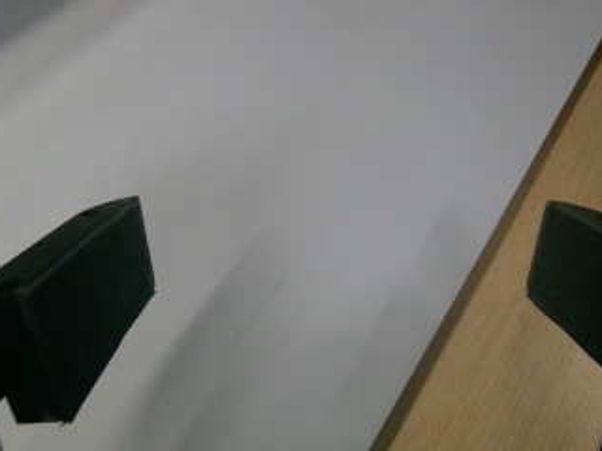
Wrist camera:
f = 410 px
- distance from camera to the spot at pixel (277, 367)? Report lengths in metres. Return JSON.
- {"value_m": 0.112}
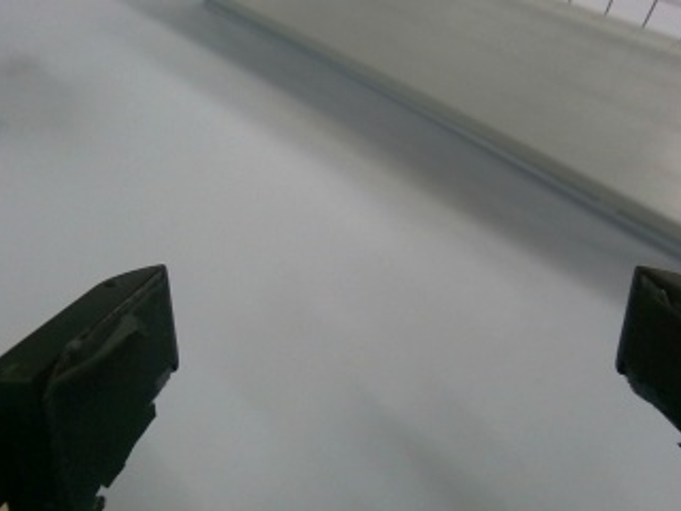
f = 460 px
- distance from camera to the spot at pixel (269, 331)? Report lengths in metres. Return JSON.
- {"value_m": 0.193}
